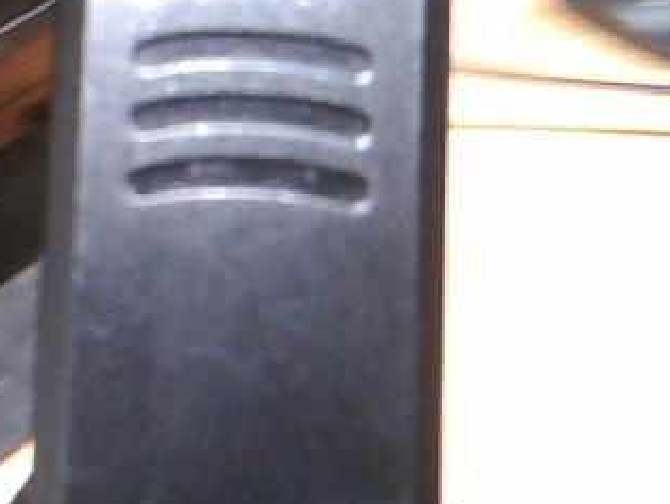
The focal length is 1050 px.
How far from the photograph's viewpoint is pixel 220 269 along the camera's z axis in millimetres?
78

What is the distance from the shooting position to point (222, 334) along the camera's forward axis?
7.7cm

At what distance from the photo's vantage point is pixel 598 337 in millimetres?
500

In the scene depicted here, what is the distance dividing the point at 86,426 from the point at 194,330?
1.0 centimetres

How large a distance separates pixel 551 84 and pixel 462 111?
56mm

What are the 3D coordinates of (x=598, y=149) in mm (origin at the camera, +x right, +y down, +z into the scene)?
(141, -55, 594)

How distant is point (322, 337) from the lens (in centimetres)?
7.8

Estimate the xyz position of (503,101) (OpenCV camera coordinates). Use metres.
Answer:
(0.096, -0.087, 0.630)

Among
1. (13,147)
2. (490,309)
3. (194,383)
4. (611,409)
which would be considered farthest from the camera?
(13,147)

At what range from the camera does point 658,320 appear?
50.7 centimetres

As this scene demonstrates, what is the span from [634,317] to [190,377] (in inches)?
17.98

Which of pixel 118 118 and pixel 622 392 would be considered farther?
pixel 622 392

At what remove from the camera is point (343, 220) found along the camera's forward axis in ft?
0.263

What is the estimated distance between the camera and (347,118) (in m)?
0.083

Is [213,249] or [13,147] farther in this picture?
[13,147]

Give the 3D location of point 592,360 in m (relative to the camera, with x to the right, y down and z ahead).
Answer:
(0.114, 0.049, 0.488)

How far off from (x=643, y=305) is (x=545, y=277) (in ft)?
0.150

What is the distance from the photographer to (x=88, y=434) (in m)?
0.074

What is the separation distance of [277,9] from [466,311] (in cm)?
43.7

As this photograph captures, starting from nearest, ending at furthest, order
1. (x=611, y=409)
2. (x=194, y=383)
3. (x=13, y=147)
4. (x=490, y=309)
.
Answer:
(x=194, y=383) → (x=611, y=409) → (x=490, y=309) → (x=13, y=147)

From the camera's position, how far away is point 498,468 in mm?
440

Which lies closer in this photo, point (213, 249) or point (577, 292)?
point (213, 249)
